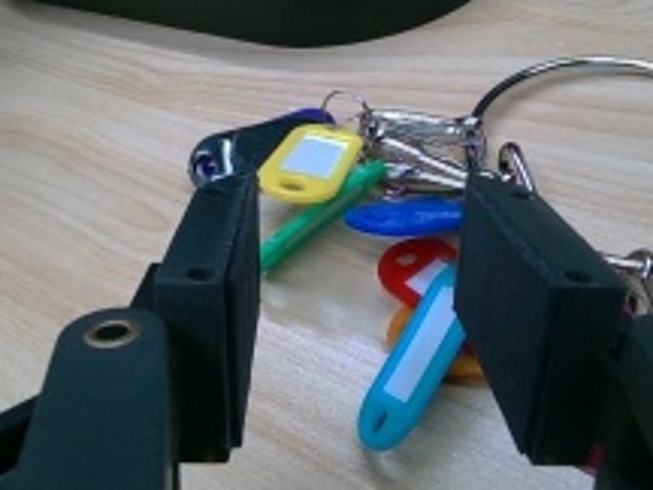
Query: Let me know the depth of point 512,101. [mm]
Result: 214 millimeters.
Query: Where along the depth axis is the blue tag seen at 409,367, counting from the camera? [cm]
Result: 14.5 centimeters or so.
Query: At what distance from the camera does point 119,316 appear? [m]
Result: 0.072 meters or so.
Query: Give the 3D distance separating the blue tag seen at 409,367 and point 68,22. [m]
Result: Around 0.259 meters.
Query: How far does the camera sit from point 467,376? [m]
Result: 0.155 meters.
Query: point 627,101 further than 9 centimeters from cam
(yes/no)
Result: Yes
